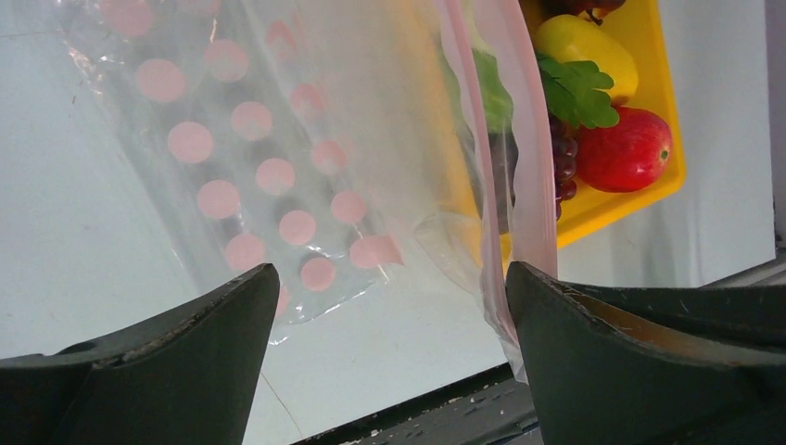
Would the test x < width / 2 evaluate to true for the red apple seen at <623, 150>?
no

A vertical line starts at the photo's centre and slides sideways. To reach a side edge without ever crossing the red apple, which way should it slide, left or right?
left

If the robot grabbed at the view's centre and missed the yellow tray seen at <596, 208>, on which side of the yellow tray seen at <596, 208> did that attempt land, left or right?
left

